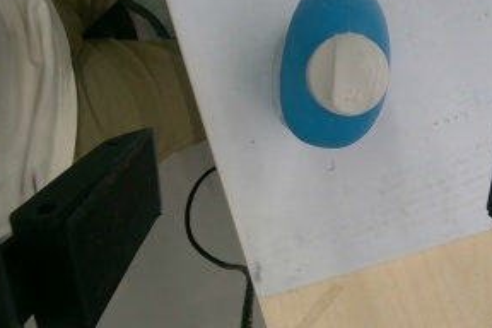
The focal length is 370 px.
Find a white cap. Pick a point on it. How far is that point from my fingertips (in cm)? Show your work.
Where the fingertips would meet: at (317, 144), depth: about 11.2 cm
White cap: at (347, 69), depth: about 14.1 cm
Ahead = object depth - fingertip depth = 14.1 - 11.2 = 2.9 cm
Right of the fingertips: about 1.4 cm
Down from the fingertips: about -2.7 cm
Straight-line distance = sqrt(ahead^2 + right^2 + down^2) = sqrt(2.9^2 + 1.4^2 + (-2.7)^2) = 4.2 cm
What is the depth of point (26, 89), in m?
0.37
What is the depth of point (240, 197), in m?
0.34
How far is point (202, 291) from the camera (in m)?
0.98
